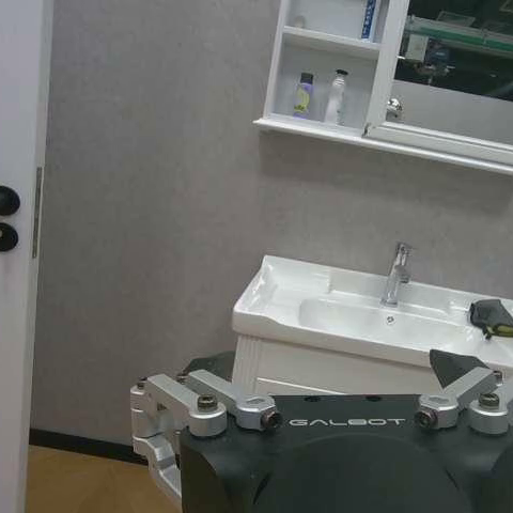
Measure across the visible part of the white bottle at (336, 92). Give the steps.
Actual size ≈ 14.3 cm
Opposite edges: (333, 123), (339, 69)
Size in pixels = √((339 - 333)² + (123 - 69)²) = 54 px
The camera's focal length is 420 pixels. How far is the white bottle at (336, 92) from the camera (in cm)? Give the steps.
Depth = focal length · actual size / size in pixels = 420 · 14.3 / 54 = 111.2 cm
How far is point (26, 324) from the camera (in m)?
0.775
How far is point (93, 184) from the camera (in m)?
1.283
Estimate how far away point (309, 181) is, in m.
1.260
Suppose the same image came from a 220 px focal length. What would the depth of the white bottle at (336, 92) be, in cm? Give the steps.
Depth = focal length · actual size / size in pixels = 220 · 14.3 / 54 = 58.3 cm
